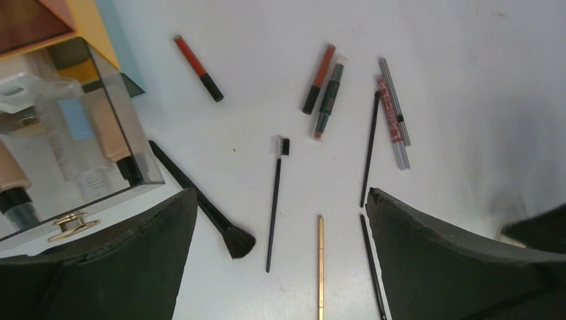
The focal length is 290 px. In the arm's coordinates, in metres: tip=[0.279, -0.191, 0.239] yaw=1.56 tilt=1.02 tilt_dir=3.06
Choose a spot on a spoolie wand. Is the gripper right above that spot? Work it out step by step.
Spoolie wand: at (275, 201)
Where the gripper would land: (266, 197)
Gap right in the image: about 0.012 m
Gap up in the image: about -0.004 m
Image right, in the arm's axes = (cos(yaw), sin(yaw)) = (cos(1.56), sin(1.56)) = (0.011, 1.000)
Image up, in the arm's axes = (-sin(yaw), cos(yaw)) = (-1.000, 0.011)
Move = gap right * image right + gap up * image up = 0.012 * (0.011, 1.000) + (-0.004) * (-1.000, 0.011) = (0.004, 0.012) m
Goal = tip + move = (0.279, -0.191) + (0.004, 0.012) = (0.283, -0.179) m
Length of the move = sqrt(0.004^2 + 0.012^2) = 0.013 m
Lined up (within 0.02 m)? 0.013 < 0.02, so yes
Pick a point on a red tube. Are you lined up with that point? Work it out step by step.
Red tube: at (198, 67)
Where the gripper would land: (266, 197)
Gap right in the image: about -0.090 m
Gap up in the image: about 0.174 m
Image right, in the arm's axes = (cos(yaw), sin(yaw)) = (cos(1.56), sin(1.56)) = (0.011, 1.000)
Image up, in the arm's axes = (-sin(yaw), cos(yaw)) = (-1.000, 0.011)
Move = gap right * image right + gap up * image up = -0.090 * (0.011, 1.000) + 0.174 * (-1.000, 0.011) = (-0.175, -0.088) m
Goal = tip + move = (0.279, -0.191) + (-0.175, -0.088) = (0.104, -0.279) m
Length of the move = sqrt((-0.175)^2 + (-0.088)^2) = 0.196 m
Lined up (within 0.02 m)? 0.196 >= 0.02, so no
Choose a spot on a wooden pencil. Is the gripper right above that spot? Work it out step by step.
Wooden pencil: at (321, 267)
Where the gripper would land: (266, 197)
Gap right in the image: about 0.072 m
Gap up in the image: about -0.091 m
Image right, in the arm's axes = (cos(yaw), sin(yaw)) = (cos(1.56), sin(1.56)) = (0.011, 1.000)
Image up, in the arm's axes = (-sin(yaw), cos(yaw)) = (-1.000, 0.011)
Move = gap right * image right + gap up * image up = 0.072 * (0.011, 1.000) + (-0.091) * (-1.000, 0.011) = (0.092, 0.071) m
Goal = tip + move = (0.279, -0.191) + (0.092, 0.071) = (0.371, -0.120) m
Length of the move = sqrt(0.092^2 + 0.071^2) = 0.116 m
Lined up (within 0.02 m)? 0.116 >= 0.02, so no
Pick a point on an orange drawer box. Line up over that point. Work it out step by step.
Orange drawer box: at (41, 23)
Where the gripper would land: (266, 197)
Gap right in the image: about -0.175 m
Gap up in the image: about 0.132 m
Image right, in the arm's axes = (cos(yaw), sin(yaw)) = (cos(1.56), sin(1.56)) = (0.011, 1.000)
Image up, in the arm's axes = (-sin(yaw), cos(yaw)) = (-1.000, 0.011)
Move = gap right * image right + gap up * image up = -0.175 * (0.011, 1.000) + 0.132 * (-1.000, 0.011) = (-0.134, -0.174) m
Goal = tip + move = (0.279, -0.191) + (-0.134, -0.174) = (0.145, -0.365) m
Length of the move = sqrt((-0.134)^2 + (-0.174)^2) = 0.220 m
Already lined up (within 0.02 m)? 0.220 >= 0.02, so no
